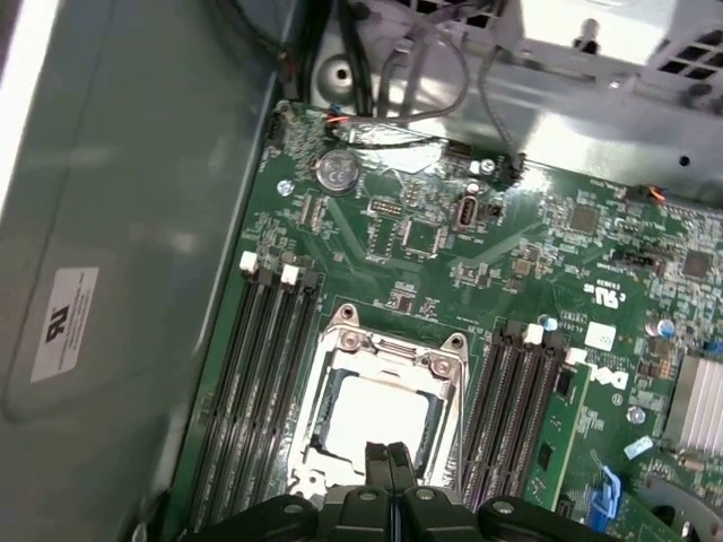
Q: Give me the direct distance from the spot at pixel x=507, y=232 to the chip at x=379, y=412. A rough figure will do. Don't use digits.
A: eleven centimetres
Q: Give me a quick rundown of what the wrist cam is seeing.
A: A green circuit board is mounted inside a metal chassis, with a shiny square processor in a metal frame between two banks of long dark slots. Cables run along the top edge, and a plain grey metal panel with a white label fills the left side. The tip of a black gripper pokes in at the bottom, over the lower edge of the processor frame.
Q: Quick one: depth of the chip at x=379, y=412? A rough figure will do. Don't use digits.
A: twenty-one centimetres
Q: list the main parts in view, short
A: Green circuit board, processor in metal frame, memory slots, memory module, coin cell, cables, finned heatsink, blue plastic piece, metal chassis, black gripper
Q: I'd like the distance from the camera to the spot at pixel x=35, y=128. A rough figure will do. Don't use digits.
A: nine centimetres
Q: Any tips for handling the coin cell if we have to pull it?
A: Release it from its holder gently and lift it by the rim, without prying against the board or shorting its faces with metal.
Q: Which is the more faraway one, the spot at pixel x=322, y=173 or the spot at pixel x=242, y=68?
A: the spot at pixel x=322, y=173
